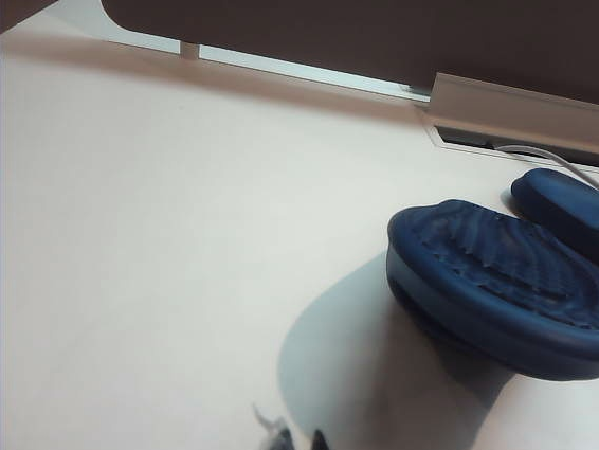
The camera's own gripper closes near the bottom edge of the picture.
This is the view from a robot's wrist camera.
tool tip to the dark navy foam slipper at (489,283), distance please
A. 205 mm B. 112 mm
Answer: B.
